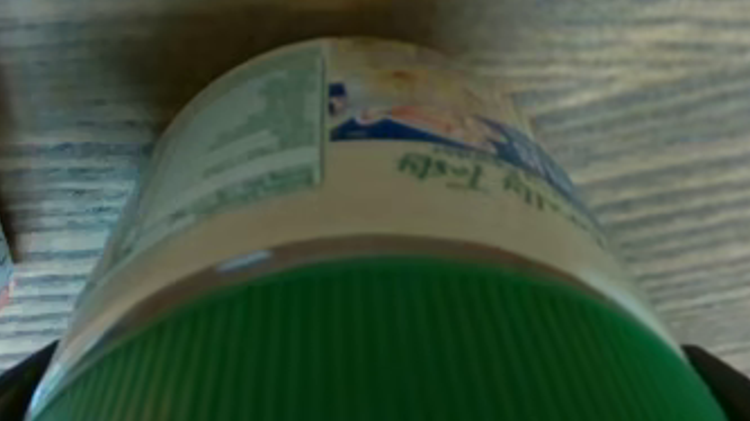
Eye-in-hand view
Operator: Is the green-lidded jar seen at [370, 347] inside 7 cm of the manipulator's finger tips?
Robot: yes
